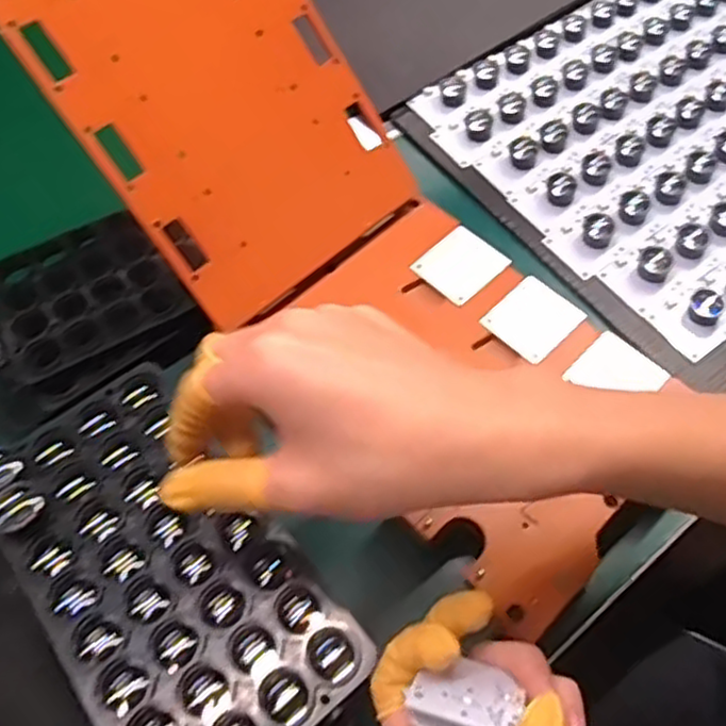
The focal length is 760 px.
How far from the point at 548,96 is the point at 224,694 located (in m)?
0.470

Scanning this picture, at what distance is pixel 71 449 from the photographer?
1.308 ft

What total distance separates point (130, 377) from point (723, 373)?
0.346 m

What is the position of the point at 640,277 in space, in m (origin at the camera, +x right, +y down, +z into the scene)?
(0.185, -0.058, 0.484)

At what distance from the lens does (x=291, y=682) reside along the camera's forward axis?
0.329 meters

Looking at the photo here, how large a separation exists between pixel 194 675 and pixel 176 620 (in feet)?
0.079

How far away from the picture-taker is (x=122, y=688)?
33.6cm

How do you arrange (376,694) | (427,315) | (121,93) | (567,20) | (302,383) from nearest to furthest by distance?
(302,383), (376,694), (121,93), (427,315), (567,20)

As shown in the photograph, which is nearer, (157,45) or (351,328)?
(351,328)

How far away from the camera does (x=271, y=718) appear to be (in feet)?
1.060

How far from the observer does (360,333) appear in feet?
0.979

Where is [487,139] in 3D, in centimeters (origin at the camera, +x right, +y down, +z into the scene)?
(9.7, -17.4, 56.5)

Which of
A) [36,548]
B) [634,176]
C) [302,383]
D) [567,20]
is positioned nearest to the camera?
[302,383]

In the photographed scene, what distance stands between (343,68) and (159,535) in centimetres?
28.6

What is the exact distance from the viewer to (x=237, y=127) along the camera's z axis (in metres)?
0.437

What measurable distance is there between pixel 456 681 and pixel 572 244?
1.002 feet

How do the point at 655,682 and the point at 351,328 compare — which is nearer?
the point at 351,328

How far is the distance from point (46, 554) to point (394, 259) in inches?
9.81

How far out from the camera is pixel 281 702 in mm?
326

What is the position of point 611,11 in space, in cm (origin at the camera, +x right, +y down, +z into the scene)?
(21.8, -30.8, 61.7)

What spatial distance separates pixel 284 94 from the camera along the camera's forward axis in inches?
17.50

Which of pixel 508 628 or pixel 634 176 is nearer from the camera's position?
pixel 508 628

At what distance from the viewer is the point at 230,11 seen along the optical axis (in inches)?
16.91
